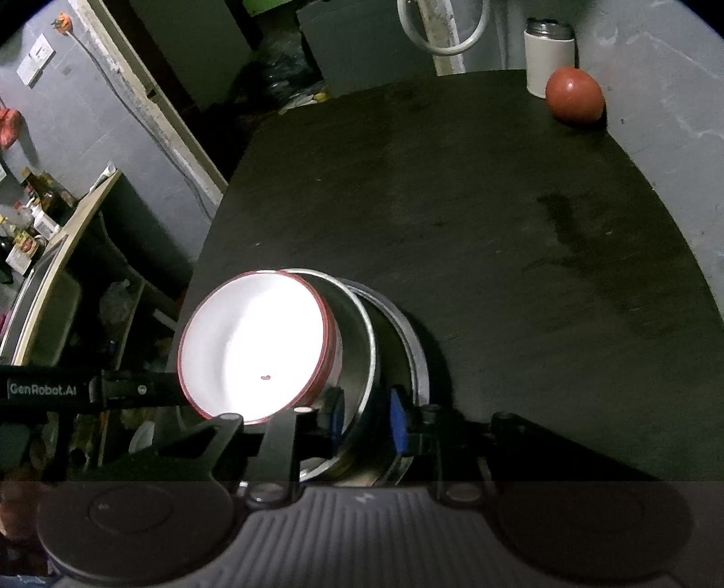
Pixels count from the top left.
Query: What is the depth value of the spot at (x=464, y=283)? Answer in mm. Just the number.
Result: 241
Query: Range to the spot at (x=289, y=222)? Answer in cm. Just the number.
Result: 33.5
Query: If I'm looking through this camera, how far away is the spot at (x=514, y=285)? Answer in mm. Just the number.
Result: 228
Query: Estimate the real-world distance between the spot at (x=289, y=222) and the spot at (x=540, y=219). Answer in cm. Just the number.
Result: 24.3
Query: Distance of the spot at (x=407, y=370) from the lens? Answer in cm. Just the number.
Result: 14.7
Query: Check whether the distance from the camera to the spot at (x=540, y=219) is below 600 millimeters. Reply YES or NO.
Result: YES
